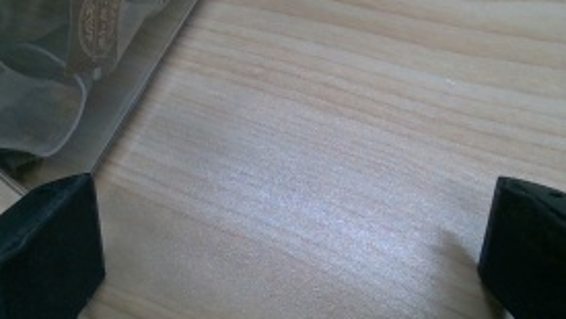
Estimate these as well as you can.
Query: Given point (x=299, y=36) and point (x=122, y=40), return the one closer to the camera.
Result: point (x=122, y=40)
Query: Give me the direct distance from point (x=120, y=241) to point (x=299, y=36). Use m. A rough figure will do. Leave out the unit.
Result: 0.07
Query: What is the depth value of point (x=136, y=46)? Use m. A rough figure will do. Leave out the unit.
Result: 0.11
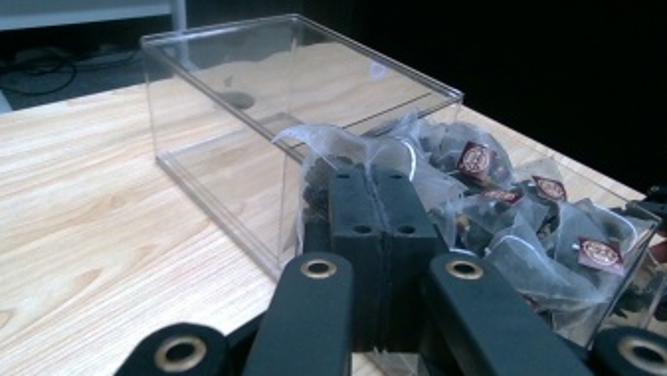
Query: Given point (x=12, y=20) and point (x=584, y=321), return the one closer to the camera.
Result: point (x=584, y=321)
Query: Give me the direct distance from point (x=58, y=2) to point (x=12, y=20). Use m. A rough figure will do. Leave out the unit.
Result: 0.16
Query: What is the depth value of point (x=216, y=157)? Use m. A rough figure will do. Leave out the unit.
Result: 0.29
